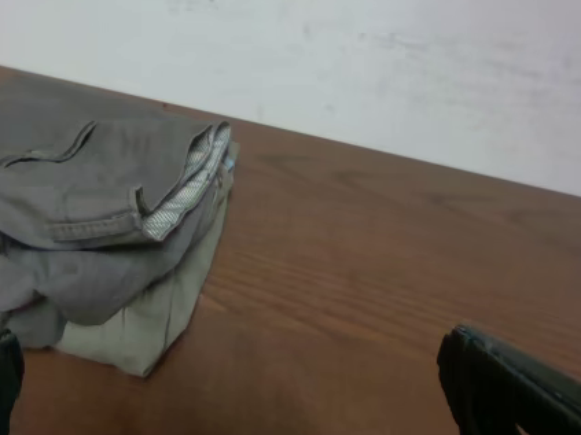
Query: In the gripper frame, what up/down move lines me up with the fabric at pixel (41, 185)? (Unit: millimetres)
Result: 34 mm down
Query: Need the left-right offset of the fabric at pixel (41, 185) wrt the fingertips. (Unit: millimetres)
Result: 107 mm to the left
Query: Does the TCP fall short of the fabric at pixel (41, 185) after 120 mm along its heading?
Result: yes
